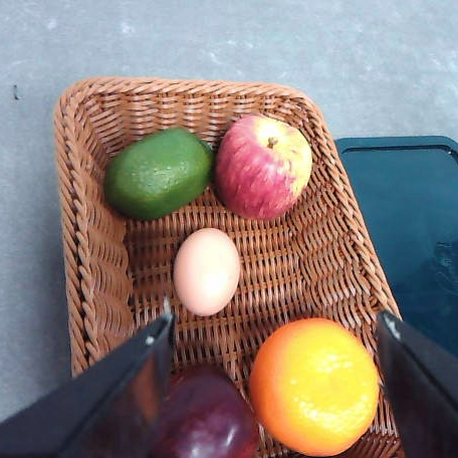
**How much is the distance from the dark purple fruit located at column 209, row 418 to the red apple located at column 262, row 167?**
Straight line: 16.0 cm.

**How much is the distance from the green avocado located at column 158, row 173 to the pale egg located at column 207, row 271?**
Straight line: 7.3 cm.

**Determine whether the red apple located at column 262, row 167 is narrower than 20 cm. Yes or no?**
yes

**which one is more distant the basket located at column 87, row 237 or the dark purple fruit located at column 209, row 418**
The basket is farther.

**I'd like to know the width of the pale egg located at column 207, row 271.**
The pale egg located at column 207, row 271: about 4.4 cm.

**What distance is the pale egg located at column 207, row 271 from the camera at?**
Depth: 29.4 cm.

